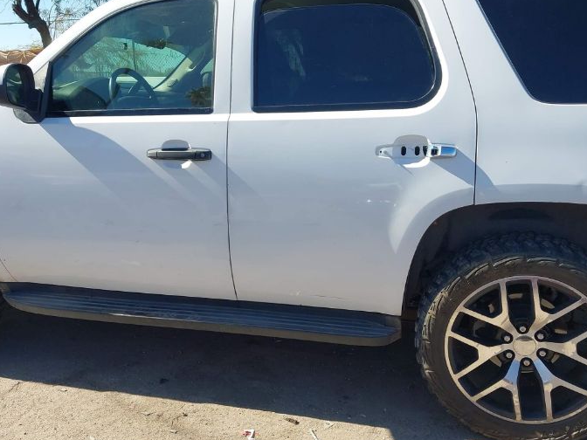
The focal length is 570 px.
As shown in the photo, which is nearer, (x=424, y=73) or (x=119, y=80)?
(x=424, y=73)

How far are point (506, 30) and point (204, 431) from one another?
2331 millimetres

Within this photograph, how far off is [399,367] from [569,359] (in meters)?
1.01

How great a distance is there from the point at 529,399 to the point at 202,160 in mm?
1927

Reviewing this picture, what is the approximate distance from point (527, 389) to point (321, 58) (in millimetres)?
1871

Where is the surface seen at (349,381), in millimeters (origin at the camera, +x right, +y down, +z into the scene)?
(321, 917, 3271)

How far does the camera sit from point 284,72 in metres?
2.72

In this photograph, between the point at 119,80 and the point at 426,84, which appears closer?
the point at 426,84

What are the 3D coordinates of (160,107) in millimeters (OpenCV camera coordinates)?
(-667, -562, 2853)

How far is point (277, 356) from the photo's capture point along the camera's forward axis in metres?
3.54

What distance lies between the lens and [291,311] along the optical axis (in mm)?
2896

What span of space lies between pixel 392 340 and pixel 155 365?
152 centimetres

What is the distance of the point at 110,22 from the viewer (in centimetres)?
297

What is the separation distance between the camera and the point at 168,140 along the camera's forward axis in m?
2.74

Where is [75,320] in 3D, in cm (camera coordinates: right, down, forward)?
(-154, 71, 405)

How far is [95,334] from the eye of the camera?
384 cm

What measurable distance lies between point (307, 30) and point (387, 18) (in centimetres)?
38

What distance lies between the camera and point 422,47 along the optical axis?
2.55 metres

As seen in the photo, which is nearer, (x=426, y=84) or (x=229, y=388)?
(x=426, y=84)

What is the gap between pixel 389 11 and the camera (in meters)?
2.61

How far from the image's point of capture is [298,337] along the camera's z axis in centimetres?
279
